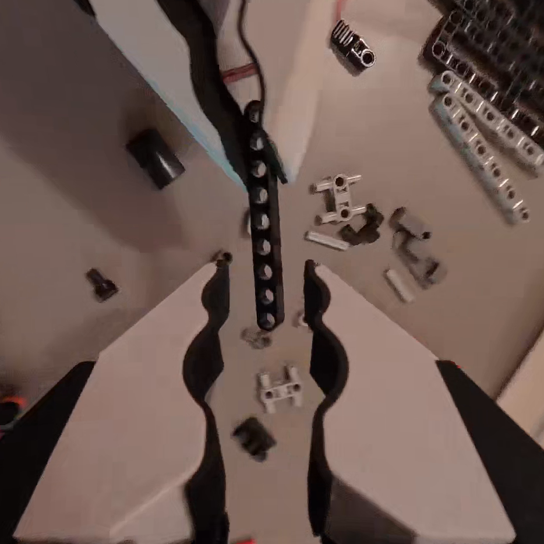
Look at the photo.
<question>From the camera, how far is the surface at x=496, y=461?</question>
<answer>7.2 centimetres from the camera.</answer>
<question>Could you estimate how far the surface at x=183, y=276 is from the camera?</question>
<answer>The depth is 23.7 centimetres.</answer>
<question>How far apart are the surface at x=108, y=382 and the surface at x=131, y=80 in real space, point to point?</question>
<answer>Somewhere around 17.0 centimetres.</answer>
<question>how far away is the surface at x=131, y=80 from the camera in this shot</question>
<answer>The surface at x=131, y=80 sits about 21.6 centimetres away.</answer>
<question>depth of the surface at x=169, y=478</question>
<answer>Close to 6.8 centimetres.</answer>
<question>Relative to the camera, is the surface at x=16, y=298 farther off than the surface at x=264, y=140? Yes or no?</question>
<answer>yes</answer>
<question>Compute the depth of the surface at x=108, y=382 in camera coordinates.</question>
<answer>Around 8.6 centimetres.</answer>
